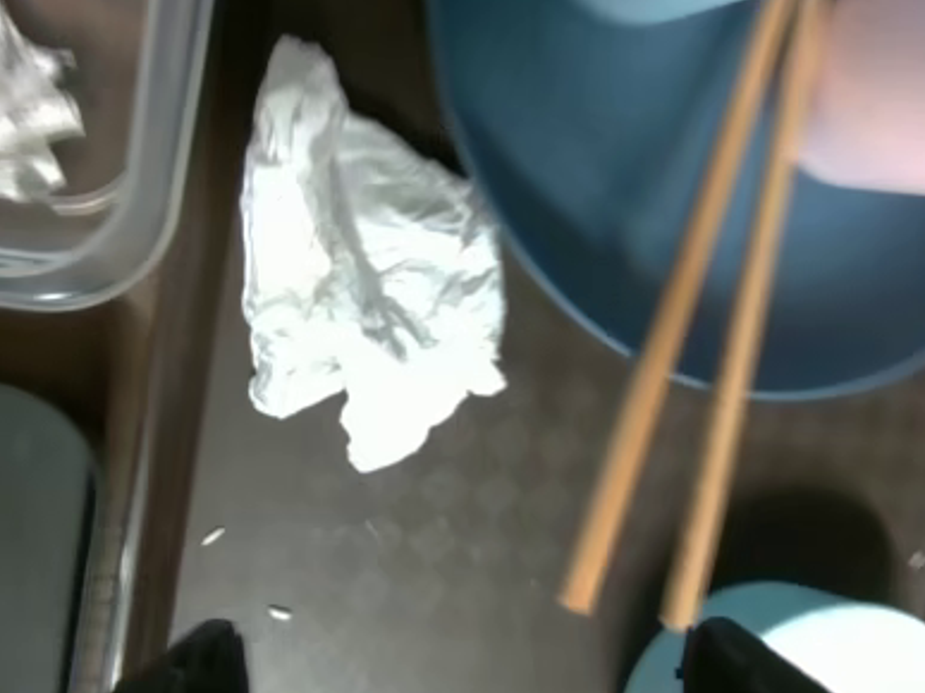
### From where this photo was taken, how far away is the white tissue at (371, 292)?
Roughly 196 millimetres.

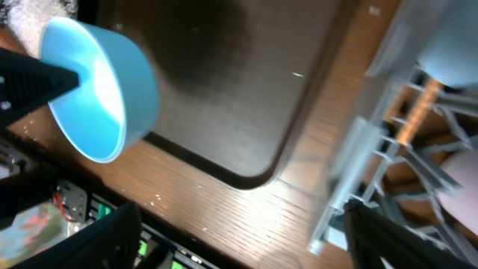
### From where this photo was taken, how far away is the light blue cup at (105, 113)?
Roughly 257 millimetres.

